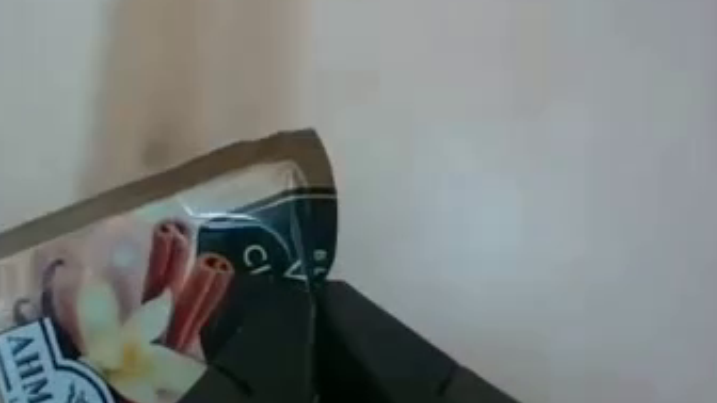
Prompt: Quick sanity check: the surface at (511, 97) more than 20 cm out from the camera?
Response: nope

Prompt: Is the surface at (208, 135) or is the surface at (133, 389) the farther one from the camera?
Response: surface at (208, 135)

Prompt: How far from the camera would you say the surface at (464, 252) is? I need it in cm. Number only.
Response: 14.0

Prompt: Determine whether the surface at (289, 175) or the surface at (491, 210) is closer to the camera.
Response: surface at (289, 175)

Prompt: how far away is the surface at (647, 175) from the camera in this shot
I need it in cm. Number only.
Response: 14.9

Prompt: The surface at (133, 389) to the surface at (511, 97), how far? I need it in cm. Number only.
Response: 9.2

